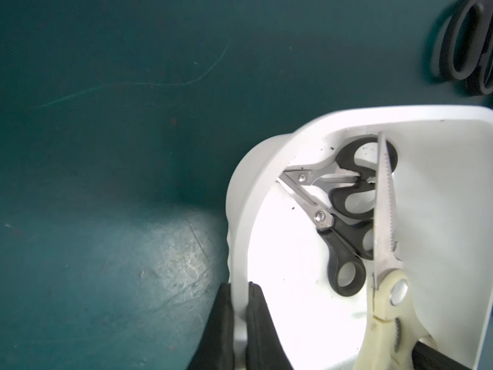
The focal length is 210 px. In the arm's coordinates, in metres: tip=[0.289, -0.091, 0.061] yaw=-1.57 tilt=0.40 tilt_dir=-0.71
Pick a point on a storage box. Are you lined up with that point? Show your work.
Storage box: pixel (476, 199)
Going straight down, the gripper lands at: (221, 244)
Error right in the image ≈ 0.140 m
Error up in the image ≈ 0.035 m
Image right, in the arm's axes = (cos(yaw), sin(yaw)) = (cos(-1.57), sin(-1.57)) = (0.001, -1.000)
Image up, in the arm's axes = (-sin(yaw), cos(yaw)) = (1.000, 0.001)
Move = error right · image right + error up · image up = 0.140 · (0.001, -1.000) + 0.035 · (1.000, 0.001) = (0.035, -0.140) m
Goal = tip + move = (0.289, -0.091) + (0.035, -0.140) = (0.324, -0.231) m
Distance to move = √(0.035² + (-0.140)²) = 0.144 m
Lined up (within 0.02 m)? 0.144 ≥ 0.02, so no
